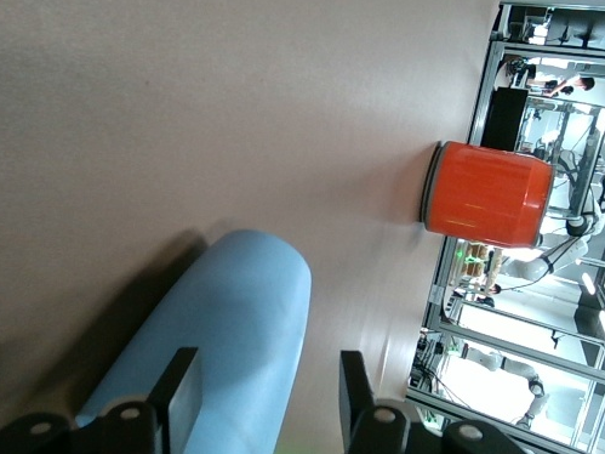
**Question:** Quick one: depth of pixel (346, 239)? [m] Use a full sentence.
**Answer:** The z-distance from the camera to pixel (346, 239) is 0.492 m.

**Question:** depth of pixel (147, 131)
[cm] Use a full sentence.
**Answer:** Along the camera's viewing axis, pixel (147, 131) is 19.1 cm out.

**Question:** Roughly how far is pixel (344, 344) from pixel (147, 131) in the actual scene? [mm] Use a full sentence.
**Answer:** A string stretched from pixel (344, 344) to pixel (147, 131) would measure 467 mm.

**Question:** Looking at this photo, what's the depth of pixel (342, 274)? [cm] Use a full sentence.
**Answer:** The distance between the lens and pixel (342, 274) is 51.4 cm.

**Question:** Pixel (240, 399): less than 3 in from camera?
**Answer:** no

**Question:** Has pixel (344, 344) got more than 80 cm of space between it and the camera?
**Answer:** no

